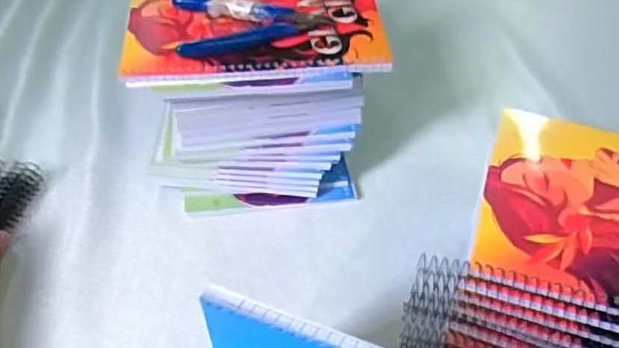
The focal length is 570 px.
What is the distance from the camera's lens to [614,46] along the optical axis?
2.181 ft

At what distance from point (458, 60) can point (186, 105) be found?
331 millimetres

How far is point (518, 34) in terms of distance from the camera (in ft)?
2.240

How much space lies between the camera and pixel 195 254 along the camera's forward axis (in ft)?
1.499

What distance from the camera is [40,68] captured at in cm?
61.7

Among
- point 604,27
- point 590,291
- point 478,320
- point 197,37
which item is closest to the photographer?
point 590,291

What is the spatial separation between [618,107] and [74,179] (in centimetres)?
52.9

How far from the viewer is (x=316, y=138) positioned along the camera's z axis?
47.5 centimetres

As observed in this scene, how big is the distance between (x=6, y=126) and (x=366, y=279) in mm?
372

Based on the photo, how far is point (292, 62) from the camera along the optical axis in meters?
0.430

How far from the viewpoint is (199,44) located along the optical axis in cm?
44.3

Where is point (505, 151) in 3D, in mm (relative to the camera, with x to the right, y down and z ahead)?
(130, -13, 399)

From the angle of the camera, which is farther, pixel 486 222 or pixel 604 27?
pixel 604 27

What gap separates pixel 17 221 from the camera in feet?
1.532

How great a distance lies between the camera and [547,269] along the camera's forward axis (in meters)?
0.334

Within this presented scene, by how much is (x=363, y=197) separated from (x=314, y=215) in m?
0.047

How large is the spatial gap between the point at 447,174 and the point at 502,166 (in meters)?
0.132

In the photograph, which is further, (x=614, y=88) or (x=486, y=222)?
(x=614, y=88)

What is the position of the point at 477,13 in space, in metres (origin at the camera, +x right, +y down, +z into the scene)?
(0.197, -0.185, 0.725)

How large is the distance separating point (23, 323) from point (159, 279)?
0.342ft

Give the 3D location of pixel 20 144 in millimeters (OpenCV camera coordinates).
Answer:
(-269, -27, 528)

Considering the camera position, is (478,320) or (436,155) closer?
(478,320)

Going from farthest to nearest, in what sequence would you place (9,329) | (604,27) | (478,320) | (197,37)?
(604,27)
(197,37)
(9,329)
(478,320)
